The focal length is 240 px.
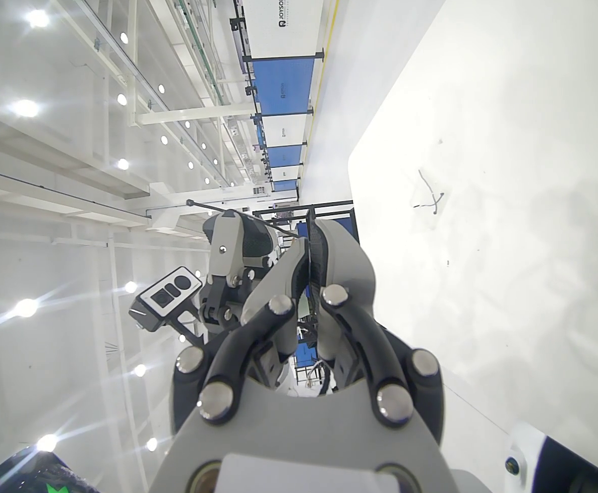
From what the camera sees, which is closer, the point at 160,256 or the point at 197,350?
the point at 197,350

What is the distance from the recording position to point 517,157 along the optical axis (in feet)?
0.86

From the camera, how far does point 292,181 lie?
20.607ft

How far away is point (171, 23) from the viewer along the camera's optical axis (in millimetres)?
4193

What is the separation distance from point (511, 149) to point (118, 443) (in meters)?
5.45

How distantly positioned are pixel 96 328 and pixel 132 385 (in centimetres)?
120.7

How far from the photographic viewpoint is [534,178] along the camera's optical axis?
249 millimetres

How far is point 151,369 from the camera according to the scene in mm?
4357

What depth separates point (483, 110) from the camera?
0.971ft

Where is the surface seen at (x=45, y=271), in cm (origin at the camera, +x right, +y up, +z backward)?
(-328.4, -33.0, -291.4)

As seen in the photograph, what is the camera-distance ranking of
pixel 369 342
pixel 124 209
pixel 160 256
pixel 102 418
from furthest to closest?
1. pixel 160 256
2. pixel 124 209
3. pixel 102 418
4. pixel 369 342

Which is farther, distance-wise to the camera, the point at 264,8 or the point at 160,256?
the point at 160,256

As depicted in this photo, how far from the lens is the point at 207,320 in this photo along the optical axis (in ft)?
0.59

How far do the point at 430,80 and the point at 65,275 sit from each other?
14.689 feet

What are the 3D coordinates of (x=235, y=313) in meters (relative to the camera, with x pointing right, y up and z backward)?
(-0.047, -0.051, -0.186)

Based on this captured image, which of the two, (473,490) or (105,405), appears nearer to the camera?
(473,490)

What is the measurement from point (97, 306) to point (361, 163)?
447.7 centimetres

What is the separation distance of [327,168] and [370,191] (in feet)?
11.12

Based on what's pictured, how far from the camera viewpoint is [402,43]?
1.51 meters

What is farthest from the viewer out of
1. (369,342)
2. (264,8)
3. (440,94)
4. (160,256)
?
(160,256)

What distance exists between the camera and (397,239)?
0.58 m

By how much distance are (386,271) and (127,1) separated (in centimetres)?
596.6

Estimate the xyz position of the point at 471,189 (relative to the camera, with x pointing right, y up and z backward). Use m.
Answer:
(0.252, 0.082, -0.340)
